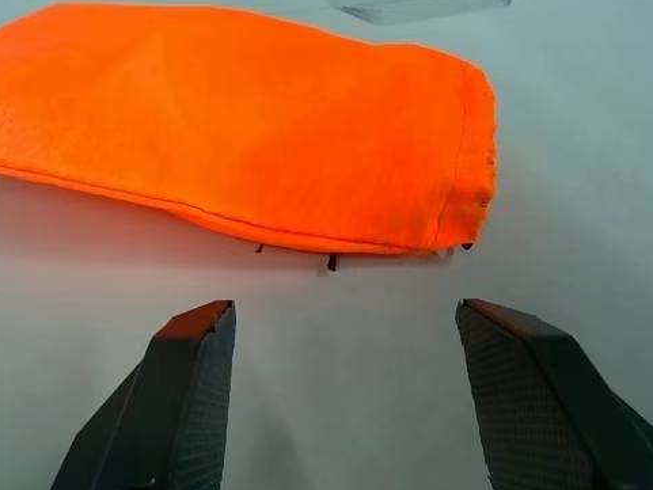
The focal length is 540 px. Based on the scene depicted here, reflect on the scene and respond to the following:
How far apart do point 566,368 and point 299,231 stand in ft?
0.354

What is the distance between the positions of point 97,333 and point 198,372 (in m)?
0.083

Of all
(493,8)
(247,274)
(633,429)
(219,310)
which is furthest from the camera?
(493,8)

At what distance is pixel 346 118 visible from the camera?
0.187 m

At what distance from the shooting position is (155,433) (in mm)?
62

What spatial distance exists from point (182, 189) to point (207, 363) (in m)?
0.096

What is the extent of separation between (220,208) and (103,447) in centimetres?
10.8

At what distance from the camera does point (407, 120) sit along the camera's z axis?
0.621 ft

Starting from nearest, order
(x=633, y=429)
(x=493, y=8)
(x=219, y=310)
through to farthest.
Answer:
(x=633, y=429), (x=219, y=310), (x=493, y=8)

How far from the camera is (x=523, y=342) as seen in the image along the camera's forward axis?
0.076 metres

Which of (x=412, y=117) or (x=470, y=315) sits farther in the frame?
(x=412, y=117)

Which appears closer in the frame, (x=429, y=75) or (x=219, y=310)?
(x=219, y=310)

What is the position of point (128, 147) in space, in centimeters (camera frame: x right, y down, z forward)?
(-6.1, -3.0, 16.4)

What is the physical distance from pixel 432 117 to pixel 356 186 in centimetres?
4.0

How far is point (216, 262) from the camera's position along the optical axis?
0.167 meters

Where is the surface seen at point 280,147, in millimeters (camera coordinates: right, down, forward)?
(-15, -32, 177)

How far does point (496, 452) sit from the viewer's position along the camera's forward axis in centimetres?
8.3

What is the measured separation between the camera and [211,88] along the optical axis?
18.8 centimetres

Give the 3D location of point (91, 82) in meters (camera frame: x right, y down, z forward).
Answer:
(-0.077, -0.054, 0.175)

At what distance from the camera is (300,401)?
134 millimetres

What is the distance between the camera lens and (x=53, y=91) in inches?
6.61

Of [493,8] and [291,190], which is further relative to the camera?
[493,8]

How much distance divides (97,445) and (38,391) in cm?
7.8
